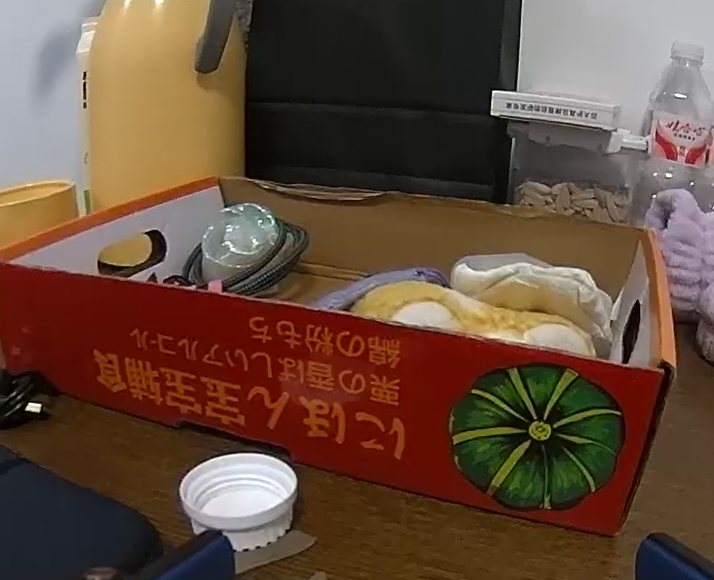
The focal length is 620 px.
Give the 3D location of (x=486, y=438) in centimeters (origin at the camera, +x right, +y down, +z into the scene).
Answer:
(4.4, 5.0, 20.3)

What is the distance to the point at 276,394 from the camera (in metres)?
0.233

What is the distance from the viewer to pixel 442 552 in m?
0.195

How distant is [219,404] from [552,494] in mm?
136

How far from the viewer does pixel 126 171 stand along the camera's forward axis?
0.468m

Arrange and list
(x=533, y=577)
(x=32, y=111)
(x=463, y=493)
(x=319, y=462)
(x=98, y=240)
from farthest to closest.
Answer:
(x=32, y=111)
(x=98, y=240)
(x=319, y=462)
(x=463, y=493)
(x=533, y=577)

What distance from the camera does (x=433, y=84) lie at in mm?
525

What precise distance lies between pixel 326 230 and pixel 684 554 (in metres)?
0.381

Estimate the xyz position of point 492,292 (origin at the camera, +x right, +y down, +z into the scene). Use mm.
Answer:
(53, 1, 240)

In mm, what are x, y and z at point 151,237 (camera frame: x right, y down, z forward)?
(-144, -40, 419)

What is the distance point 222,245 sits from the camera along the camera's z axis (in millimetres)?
397

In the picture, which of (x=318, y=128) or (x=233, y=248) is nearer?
(x=233, y=248)

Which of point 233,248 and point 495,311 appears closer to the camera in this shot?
point 495,311

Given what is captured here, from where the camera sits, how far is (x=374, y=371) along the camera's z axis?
21.1cm

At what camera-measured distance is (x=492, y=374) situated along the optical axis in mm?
194

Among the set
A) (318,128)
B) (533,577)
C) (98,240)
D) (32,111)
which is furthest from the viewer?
(32,111)

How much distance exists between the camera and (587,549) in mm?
194

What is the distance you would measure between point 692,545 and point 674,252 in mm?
251

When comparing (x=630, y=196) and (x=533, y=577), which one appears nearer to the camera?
(x=533, y=577)

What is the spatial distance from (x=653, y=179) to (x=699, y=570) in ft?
1.679

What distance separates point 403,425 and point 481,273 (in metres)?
0.069

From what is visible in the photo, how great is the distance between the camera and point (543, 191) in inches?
19.77
